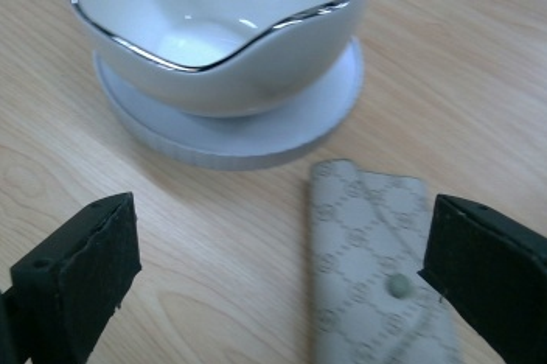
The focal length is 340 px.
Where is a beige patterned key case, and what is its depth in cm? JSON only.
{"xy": [386, 332], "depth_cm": 13.5}
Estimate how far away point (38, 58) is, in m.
0.211
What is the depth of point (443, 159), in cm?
21.0
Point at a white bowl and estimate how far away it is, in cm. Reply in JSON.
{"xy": [193, 47], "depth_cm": 22.1}
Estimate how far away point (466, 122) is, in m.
0.226
